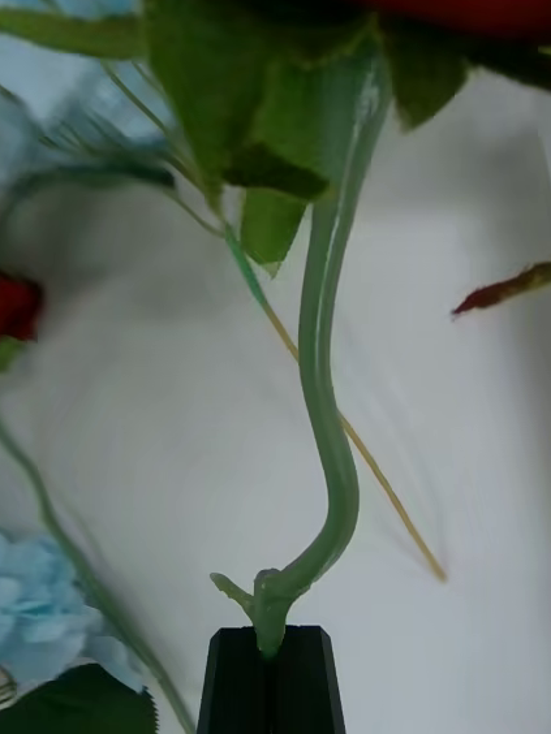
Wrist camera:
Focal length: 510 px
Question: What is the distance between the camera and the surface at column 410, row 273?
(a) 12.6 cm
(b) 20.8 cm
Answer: (b)

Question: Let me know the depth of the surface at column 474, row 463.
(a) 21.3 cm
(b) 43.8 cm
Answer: (a)

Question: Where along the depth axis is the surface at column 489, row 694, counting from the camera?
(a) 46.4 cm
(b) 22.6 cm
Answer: (b)

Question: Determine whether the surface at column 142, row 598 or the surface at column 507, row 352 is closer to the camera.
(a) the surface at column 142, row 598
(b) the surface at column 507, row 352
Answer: (b)

